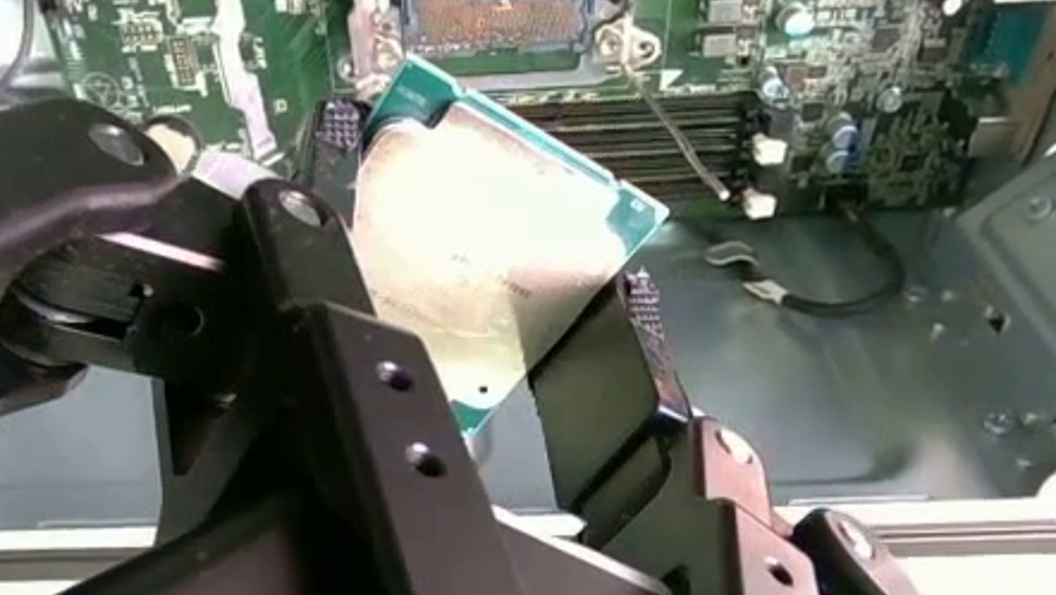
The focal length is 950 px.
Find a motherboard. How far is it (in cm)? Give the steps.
Position in the image: (784, 8)
Edges: (56, 38), (987, 38)
Span in pixels = 987 - 56 = 931 px
Physical span: about 29.3 cm
Depth = focal length * physical span / span in pixels = 950 * 29.3 / 931 = 29.9 cm
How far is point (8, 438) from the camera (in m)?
0.28
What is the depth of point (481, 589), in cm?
7.5
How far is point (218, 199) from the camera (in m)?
0.12
